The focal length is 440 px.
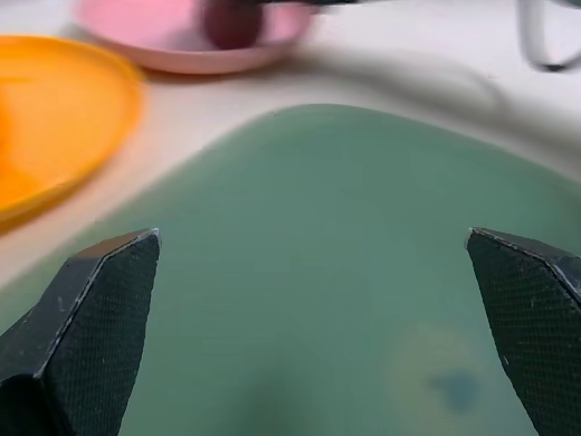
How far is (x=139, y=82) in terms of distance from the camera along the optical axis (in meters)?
0.28

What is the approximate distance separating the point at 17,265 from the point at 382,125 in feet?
0.69

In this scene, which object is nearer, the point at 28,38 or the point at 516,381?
the point at 516,381

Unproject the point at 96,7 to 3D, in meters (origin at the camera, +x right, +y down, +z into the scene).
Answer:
(-0.164, -0.178, 0.358)

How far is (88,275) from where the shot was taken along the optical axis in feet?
0.23

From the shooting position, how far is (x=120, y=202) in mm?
209

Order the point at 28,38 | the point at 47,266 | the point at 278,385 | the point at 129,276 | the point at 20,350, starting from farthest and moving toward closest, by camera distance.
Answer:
1. the point at 28,38
2. the point at 47,266
3. the point at 278,385
4. the point at 129,276
5. the point at 20,350

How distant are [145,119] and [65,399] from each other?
9.13 inches

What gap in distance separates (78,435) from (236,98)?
10.13 inches

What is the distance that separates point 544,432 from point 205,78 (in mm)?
293

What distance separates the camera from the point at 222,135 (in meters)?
0.26

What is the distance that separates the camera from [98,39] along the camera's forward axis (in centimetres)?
32.0

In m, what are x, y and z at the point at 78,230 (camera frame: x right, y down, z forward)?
(-0.096, 0.006, 0.195)

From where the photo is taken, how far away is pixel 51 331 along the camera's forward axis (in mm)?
60

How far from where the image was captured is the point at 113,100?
0.28m

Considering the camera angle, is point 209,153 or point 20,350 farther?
point 209,153

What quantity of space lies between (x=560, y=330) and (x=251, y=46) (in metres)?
0.31

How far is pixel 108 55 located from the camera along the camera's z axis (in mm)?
304

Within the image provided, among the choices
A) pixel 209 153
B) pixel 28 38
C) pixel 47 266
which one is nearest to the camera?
pixel 47 266

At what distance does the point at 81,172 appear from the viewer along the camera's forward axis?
210mm

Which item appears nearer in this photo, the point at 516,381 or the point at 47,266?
the point at 516,381

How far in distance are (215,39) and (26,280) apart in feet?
0.76

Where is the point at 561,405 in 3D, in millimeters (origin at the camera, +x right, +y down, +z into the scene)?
(43, 30, 72)
